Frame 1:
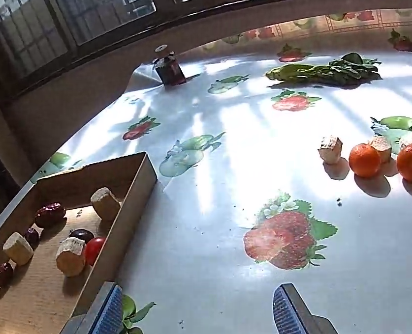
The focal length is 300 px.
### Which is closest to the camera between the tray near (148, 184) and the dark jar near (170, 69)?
tray

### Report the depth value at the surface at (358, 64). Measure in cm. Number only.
45.1

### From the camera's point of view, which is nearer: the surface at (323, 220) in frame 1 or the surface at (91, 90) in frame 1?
surface at (323, 220) in frame 1

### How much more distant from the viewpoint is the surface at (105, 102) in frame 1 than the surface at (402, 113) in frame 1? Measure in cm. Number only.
129.0

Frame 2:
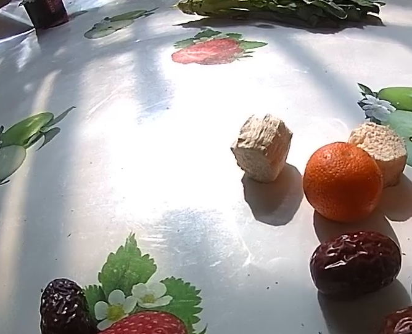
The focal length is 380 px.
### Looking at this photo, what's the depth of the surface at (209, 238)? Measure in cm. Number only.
14.8

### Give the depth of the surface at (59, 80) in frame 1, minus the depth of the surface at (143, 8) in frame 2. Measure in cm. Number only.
112.8

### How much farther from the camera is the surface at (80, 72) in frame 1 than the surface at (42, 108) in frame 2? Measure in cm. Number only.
125.0

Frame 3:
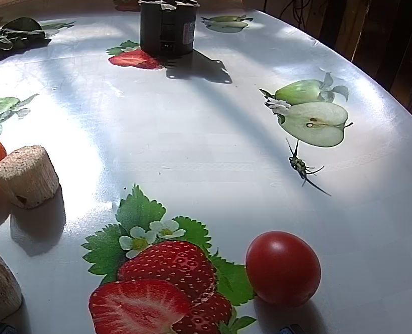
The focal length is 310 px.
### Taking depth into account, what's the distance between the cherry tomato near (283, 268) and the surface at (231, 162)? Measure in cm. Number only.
8.8

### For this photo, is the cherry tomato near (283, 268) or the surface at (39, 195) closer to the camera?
cherry tomato near (283, 268)

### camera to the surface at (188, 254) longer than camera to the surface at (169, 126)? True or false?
false

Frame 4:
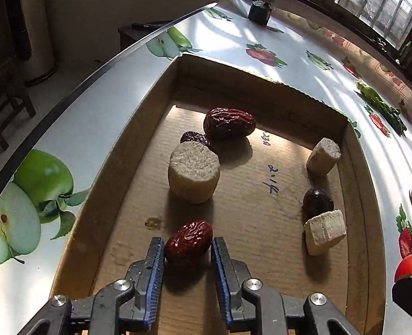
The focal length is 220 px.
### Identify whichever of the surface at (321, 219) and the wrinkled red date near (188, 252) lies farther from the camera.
surface at (321, 219)

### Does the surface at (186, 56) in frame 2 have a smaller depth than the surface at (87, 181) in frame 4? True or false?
false

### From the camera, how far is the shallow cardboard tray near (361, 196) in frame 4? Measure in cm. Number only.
16.3

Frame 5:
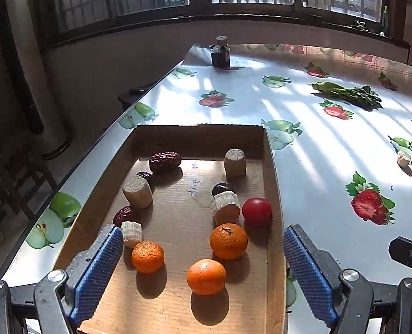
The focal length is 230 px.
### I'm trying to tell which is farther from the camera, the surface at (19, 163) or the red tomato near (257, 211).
surface at (19, 163)

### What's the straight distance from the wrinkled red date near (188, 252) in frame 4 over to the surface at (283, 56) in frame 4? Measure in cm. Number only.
39.1

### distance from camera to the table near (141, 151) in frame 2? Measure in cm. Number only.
20.1

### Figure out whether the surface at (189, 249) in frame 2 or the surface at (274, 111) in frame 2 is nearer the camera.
surface at (189, 249) in frame 2

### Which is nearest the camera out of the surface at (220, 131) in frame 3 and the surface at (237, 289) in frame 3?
surface at (237, 289) in frame 3

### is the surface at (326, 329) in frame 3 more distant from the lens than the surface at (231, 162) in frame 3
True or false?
false

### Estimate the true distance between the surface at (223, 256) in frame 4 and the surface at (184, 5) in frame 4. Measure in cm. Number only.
136.9

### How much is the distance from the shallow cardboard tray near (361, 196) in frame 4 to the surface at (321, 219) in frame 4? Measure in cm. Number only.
7.5

